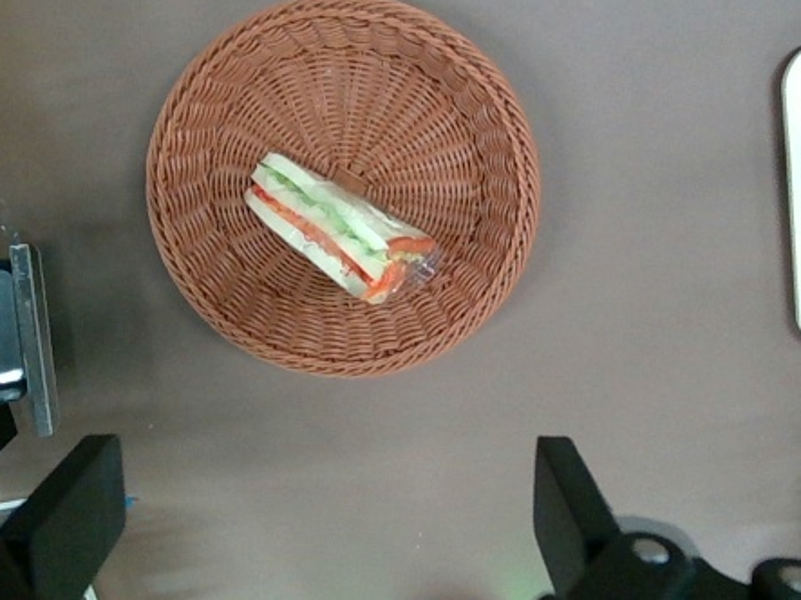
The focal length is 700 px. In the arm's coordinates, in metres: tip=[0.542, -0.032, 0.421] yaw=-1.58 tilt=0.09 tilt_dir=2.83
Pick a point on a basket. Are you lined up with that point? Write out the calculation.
Basket: pixel (358, 87)
Where the gripper would land: (380, 164)
Error right in the image: about -0.017 m
Error up in the image: about 0.060 m
Image right, in the arm's axes = (cos(yaw), sin(yaw)) = (cos(-1.58), sin(-1.58)) = (-0.009, -1.000)
Image up, in the arm's axes = (-sin(yaw), cos(yaw)) = (1.000, -0.009)
Move = error right * image right + error up * image up = -0.017 * (-0.009, -1.000) + 0.060 * (1.000, -0.009) = (0.060, 0.016) m
New position = tip + move = (0.542, -0.032) + (0.060, 0.016) = (0.602, -0.016) m
Length of the move = sqrt(0.060^2 + 0.016^2) = 0.062 m
Lined up (within 0.02 m)? 0.062 >= 0.02, so no
